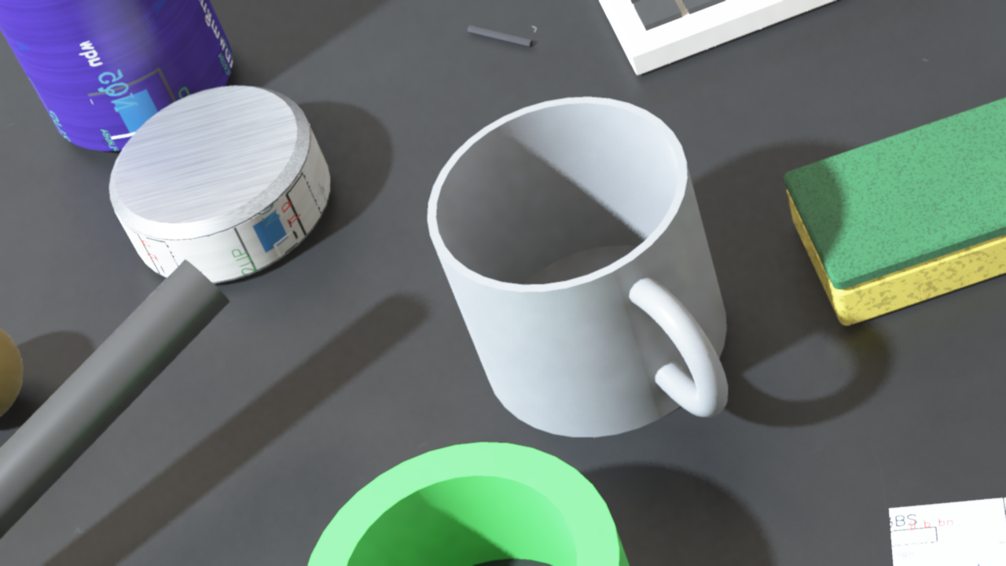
Query: Check whether the distance from the camera to the can at pixel (221, 182) exceeds 50 centimetres.
Result: yes
Query: What is the true 3D distance from the can at pixel (221, 182) to the mug at pixel (570, 224)? No need to be exact.
Result: 14 centimetres
Query: Which one is closer to the lens, point (87, 373) or point (111, 330), in this image?
Result: point (87, 373)
Query: So which is further, point (560, 299) or point (215, 372)?
Result: point (215, 372)
Query: If I'm looking through this camera, how far away is the mug at pixel (570, 224)? No need to be exact.
Result: 76 centimetres
Query: Please report the distance between the lens and point (542, 277). No need to be exact.
Result: 77 centimetres
Query: distance from camera to point (705, 268)? No need to be exact.
Result: 70 centimetres
